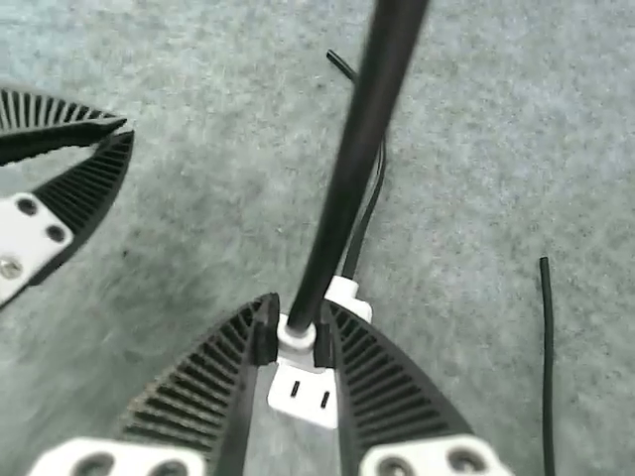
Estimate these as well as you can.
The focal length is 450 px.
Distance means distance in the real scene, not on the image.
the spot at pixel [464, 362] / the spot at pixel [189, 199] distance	0.15 m
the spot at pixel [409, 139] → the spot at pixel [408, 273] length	0.08 m
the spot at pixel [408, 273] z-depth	0.22 m
